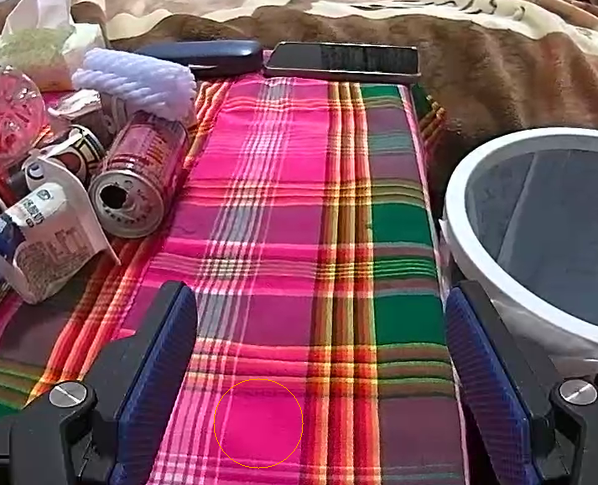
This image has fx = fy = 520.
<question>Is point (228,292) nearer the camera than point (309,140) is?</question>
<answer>yes</answer>
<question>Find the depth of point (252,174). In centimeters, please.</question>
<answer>34.7cm</answer>
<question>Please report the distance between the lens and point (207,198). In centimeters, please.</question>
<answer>32.7cm</answer>
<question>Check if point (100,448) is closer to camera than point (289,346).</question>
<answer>yes</answer>
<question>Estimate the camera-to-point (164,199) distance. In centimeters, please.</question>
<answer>28.8cm</answer>
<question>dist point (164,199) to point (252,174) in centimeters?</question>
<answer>7.7cm</answer>
